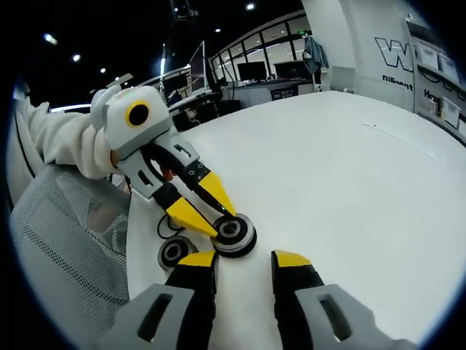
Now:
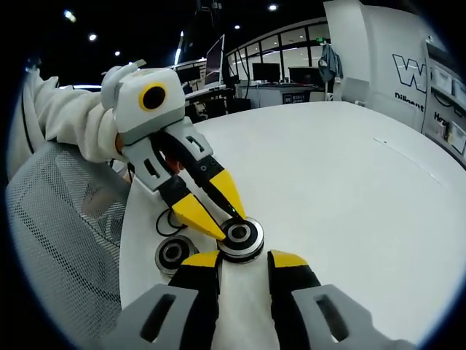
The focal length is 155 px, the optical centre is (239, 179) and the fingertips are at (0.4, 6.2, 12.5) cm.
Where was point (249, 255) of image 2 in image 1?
[240, 248]
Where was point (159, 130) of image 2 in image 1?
[148, 143]
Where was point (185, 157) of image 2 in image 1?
[173, 165]
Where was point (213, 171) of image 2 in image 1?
[201, 174]
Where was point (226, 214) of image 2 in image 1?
[218, 213]
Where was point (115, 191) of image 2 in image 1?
[117, 204]
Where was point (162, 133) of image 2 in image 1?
[151, 144]
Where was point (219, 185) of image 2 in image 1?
[207, 187]
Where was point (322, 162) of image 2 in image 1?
[311, 153]
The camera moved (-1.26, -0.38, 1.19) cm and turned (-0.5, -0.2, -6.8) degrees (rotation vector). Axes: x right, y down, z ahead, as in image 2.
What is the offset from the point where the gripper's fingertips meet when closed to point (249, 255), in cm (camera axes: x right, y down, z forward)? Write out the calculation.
Match in image 1: (240, 248)
Lens distortion: too large to triangulate
Estimated depth ≈ 11.5 cm
Right of the camera ≈ 0.8 cm
Down from the camera ≈ 6.1 cm
Offset = (right, down, depth) − fingertips = (0.8, 6.1, 11.5) − (0.4, 6.2, 12.5) = (0.4, -0.1, -1.0) cm
Between the fingers? yes
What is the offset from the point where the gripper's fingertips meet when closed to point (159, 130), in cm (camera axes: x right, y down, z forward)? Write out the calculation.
Match in image 1: (148, 143)
Lens distortion: too large to triangulate
Estimated depth ≈ 13.4 cm
Right of the camera ≈ -8.0 cm
Down from the camera ≈ -4.9 cm
Offset = (right, down, depth) − fingertips = (-8.0, -4.9, 13.4) − (0.4, 6.2, 12.5) = (-8.4, -11.1, 0.9) cm
Between the fingers? no
